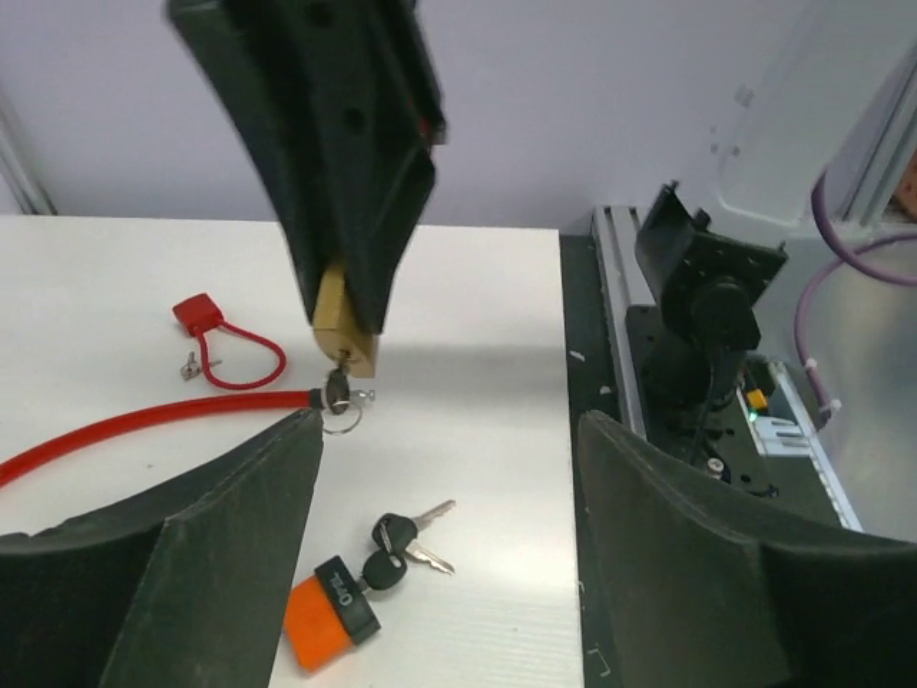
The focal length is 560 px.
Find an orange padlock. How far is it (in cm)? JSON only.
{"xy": [330, 617], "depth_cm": 28.4}
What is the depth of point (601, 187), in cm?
65.6
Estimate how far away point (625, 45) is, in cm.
55.8
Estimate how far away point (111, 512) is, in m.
0.081
